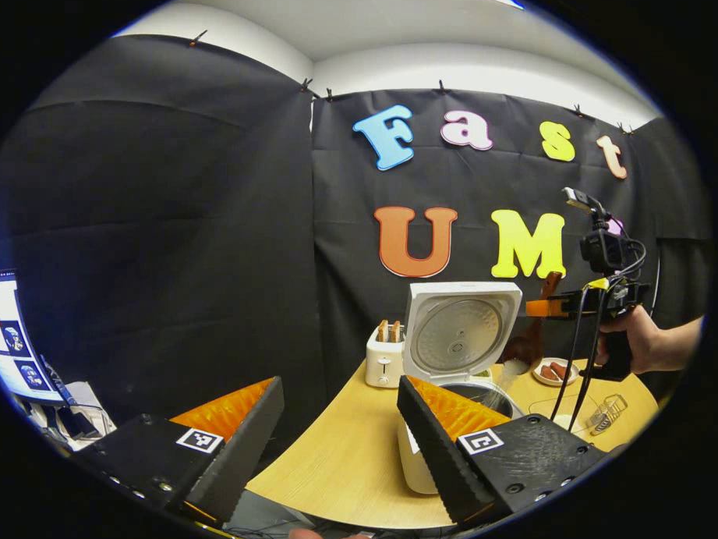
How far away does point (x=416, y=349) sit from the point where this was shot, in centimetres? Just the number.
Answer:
43.8
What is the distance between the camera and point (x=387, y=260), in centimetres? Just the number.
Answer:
92.9
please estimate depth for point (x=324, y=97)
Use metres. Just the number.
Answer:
0.900
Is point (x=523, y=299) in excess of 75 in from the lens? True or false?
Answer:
False
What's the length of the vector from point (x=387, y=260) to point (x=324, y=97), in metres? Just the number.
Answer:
0.916
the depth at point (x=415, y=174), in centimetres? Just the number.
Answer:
87.7
